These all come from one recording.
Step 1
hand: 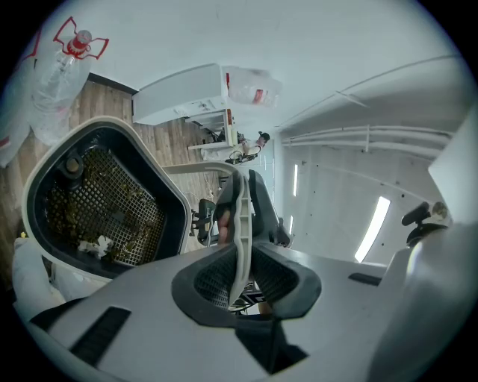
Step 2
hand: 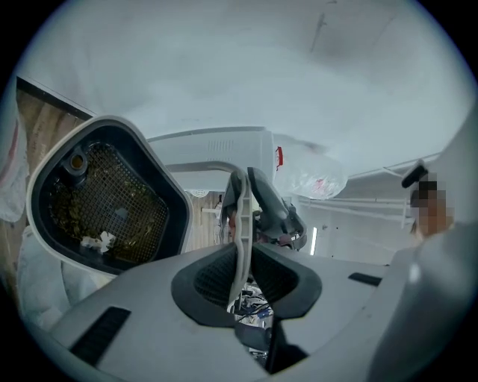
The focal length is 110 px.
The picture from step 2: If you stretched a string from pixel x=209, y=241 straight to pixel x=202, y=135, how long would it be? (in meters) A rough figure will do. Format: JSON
{"answer_m": 1.8}
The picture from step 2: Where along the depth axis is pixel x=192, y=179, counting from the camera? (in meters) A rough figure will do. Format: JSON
{"answer_m": 0.5}
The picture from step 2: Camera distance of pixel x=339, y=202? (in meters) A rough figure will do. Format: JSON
{"answer_m": 1.9}
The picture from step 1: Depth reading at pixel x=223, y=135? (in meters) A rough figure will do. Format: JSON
{"answer_m": 2.6}
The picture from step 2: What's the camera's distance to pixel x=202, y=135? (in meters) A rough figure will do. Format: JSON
{"answer_m": 0.5}
